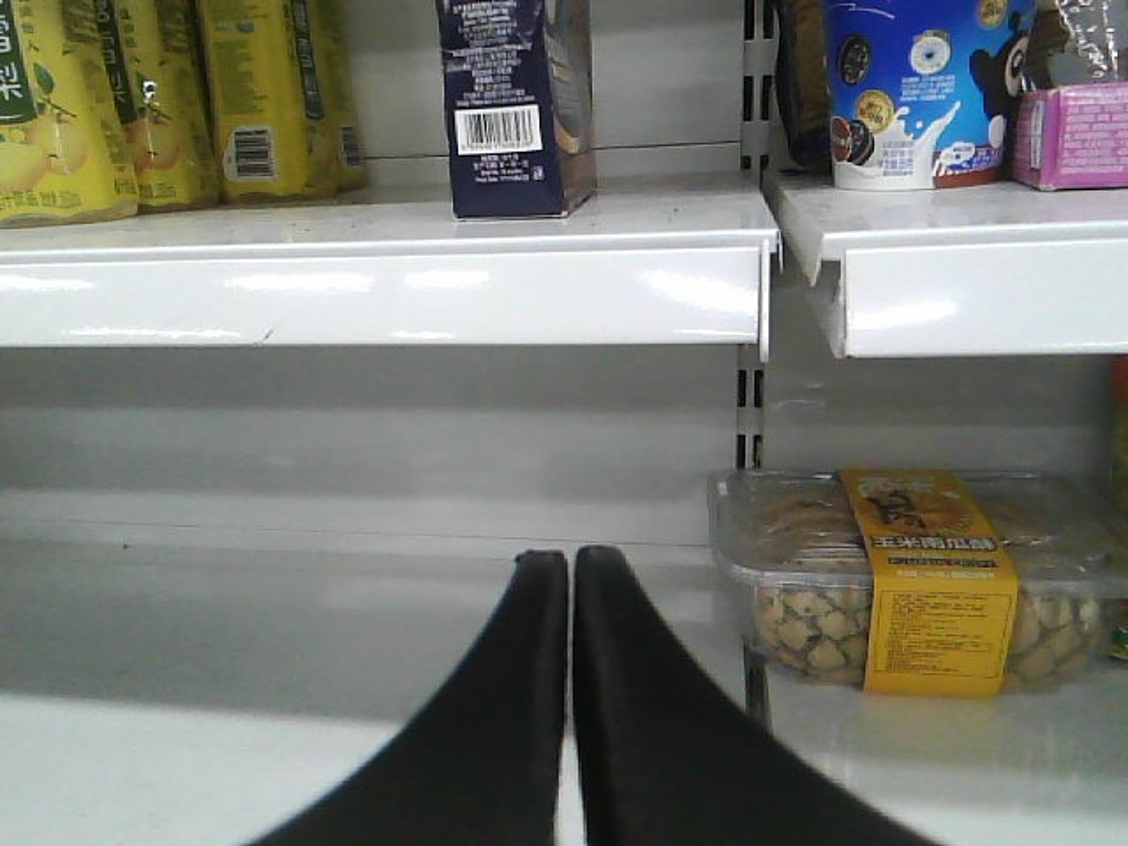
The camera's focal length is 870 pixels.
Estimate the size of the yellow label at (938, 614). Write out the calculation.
Real size ≈ 14.7 cm
Edge pixels: (921, 472), (949, 696)
Apparent size = √((949 − 921)² + (696 − 472)²) = 226 px
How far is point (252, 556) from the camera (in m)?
0.741
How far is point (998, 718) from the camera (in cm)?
48.8
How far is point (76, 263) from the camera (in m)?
0.297
